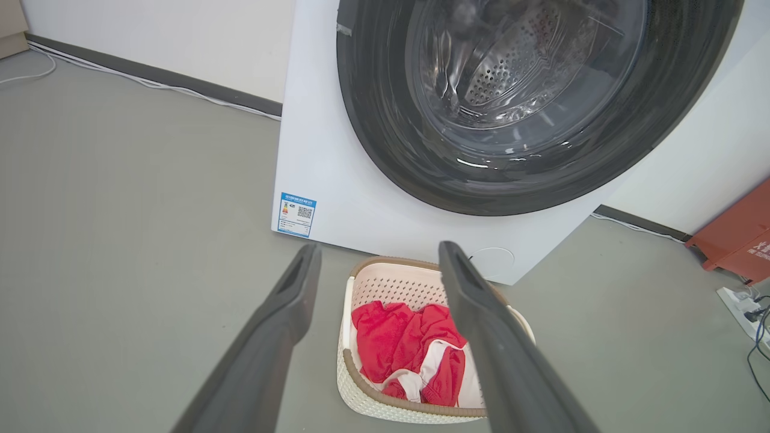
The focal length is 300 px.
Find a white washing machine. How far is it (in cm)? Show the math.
Location: (479, 110)
Edges: (280, 142), (659, 142)
Apparent span = 659 - 280 = 379 px
Physical span ≈ 60.0 cm
Distance from the camera = focal length × physical span / apparent span = 300 × 60.0 / 379 = 47.5 cm
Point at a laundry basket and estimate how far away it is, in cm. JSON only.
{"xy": [388, 280], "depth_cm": 56.6}
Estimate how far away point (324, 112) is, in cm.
45.5
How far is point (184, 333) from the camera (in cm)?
45.6
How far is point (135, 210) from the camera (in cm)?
57.7
